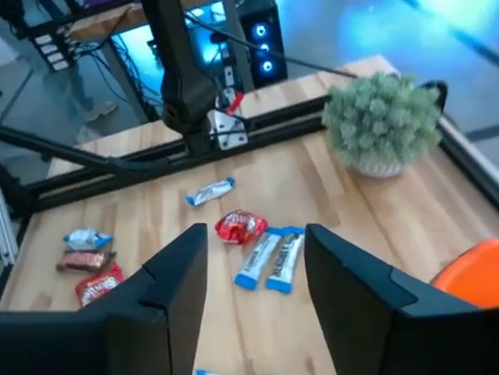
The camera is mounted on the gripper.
[request] Along the approach axis, how far is the red packet at x=241, y=225 ahead of the jaws?
[reply] In the gripper's forward direction, the gap from the tips to the red packet at x=241, y=225 measures 339 millimeters.
